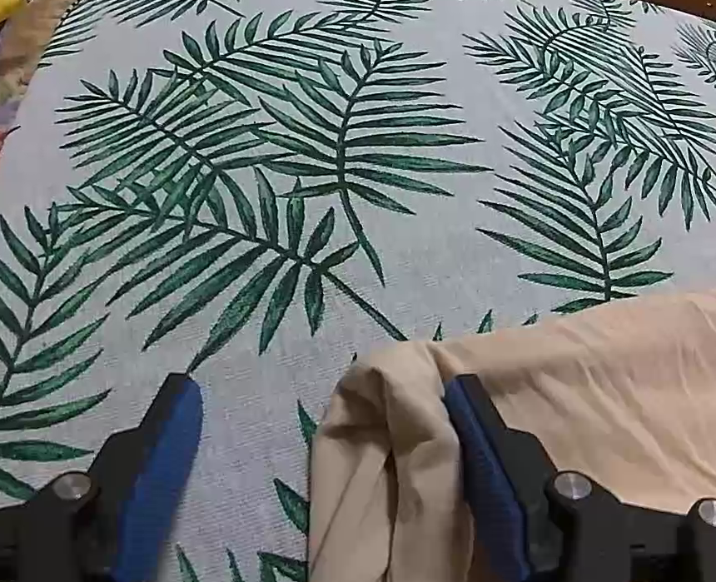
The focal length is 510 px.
the spot at (223, 143) range from camera: 182 millimeters
point-to-point distance the spot at (566, 550)–the spot at (209, 262): 123 millimeters
the spot at (209, 262) distance to camera: 150 millimeters
depth reading for the spot at (145, 329): 134 millimeters
the spot at (566, 550) camera range: 67 millimeters
distance camera to the spot at (687, 8): 1205 millimeters
